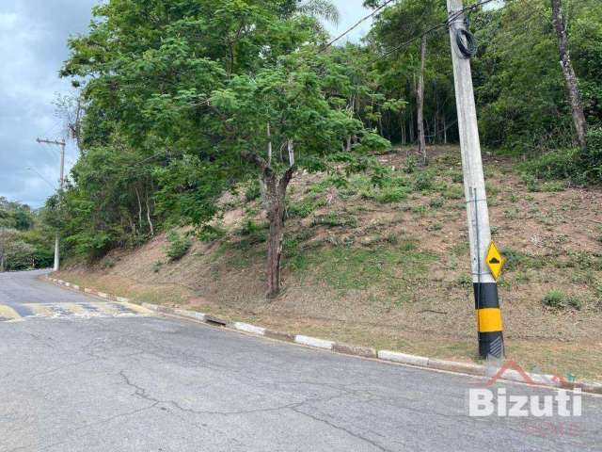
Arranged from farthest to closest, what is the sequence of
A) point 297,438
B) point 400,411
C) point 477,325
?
point 477,325 → point 400,411 → point 297,438

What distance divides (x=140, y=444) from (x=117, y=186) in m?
25.3

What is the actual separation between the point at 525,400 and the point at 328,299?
6883 millimetres

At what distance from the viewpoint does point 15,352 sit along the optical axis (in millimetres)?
7656

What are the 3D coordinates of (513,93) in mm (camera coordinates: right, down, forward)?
(10437, -6503, 22047)

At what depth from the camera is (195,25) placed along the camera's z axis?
11.2 m

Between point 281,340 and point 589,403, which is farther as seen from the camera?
point 281,340

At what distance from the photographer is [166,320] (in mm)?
12258

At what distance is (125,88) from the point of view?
37.4 feet

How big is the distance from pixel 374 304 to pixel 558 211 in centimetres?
677

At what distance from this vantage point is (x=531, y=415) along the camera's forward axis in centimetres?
495

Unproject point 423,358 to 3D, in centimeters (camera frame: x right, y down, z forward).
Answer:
(215, 232, 786)

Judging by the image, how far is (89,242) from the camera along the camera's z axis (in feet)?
88.9

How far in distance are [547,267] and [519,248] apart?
1144 mm

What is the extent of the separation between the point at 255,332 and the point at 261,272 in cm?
442

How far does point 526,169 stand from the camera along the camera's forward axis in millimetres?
18500

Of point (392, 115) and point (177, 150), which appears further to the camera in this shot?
point (392, 115)

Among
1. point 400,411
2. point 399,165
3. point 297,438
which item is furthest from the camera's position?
point 399,165

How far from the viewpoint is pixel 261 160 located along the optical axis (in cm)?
1273

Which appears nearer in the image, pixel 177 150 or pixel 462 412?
pixel 462 412

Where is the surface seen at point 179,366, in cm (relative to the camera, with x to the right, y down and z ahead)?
(-187, 216, 687)

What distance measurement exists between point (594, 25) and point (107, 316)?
69.6ft

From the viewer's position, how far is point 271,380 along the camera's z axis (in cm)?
617
